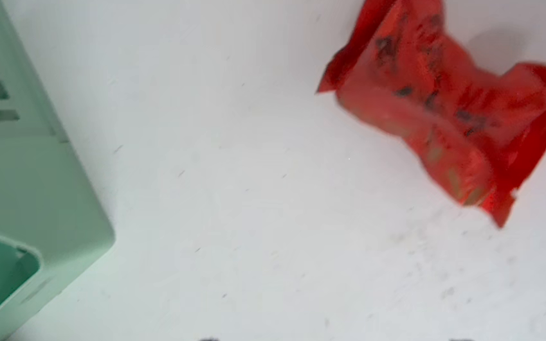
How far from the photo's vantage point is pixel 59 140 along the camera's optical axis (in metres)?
0.264

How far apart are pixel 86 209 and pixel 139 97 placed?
0.067 meters

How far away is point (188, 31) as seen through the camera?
21.8cm

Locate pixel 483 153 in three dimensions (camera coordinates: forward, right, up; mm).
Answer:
(131, 67, 5)

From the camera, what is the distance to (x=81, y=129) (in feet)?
0.860

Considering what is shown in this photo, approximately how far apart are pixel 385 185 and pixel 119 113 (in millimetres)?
151

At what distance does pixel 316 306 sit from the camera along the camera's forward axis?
0.677 feet

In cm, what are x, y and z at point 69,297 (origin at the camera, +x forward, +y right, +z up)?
(28.5, -11.9, -6.9)

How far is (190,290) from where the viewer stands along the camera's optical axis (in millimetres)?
240

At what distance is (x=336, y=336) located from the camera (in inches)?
8.02

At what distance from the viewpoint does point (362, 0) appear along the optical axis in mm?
175

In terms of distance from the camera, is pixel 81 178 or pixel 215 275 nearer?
pixel 215 275

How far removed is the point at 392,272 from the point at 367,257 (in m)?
0.012

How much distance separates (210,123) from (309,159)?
0.181ft

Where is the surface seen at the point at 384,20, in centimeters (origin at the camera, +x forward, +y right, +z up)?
(13.2, 3.6, 4.5)

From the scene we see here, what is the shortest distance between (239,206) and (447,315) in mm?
105

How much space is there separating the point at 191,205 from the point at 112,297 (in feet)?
0.258

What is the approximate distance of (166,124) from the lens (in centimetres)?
23.3

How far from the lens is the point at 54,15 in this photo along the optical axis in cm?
26.0

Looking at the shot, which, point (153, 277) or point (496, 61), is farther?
point (153, 277)

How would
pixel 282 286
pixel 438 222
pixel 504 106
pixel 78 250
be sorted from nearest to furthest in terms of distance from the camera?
pixel 504 106
pixel 438 222
pixel 282 286
pixel 78 250

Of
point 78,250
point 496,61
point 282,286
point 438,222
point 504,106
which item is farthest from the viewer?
point 78,250

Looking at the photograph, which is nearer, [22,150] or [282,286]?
[282,286]
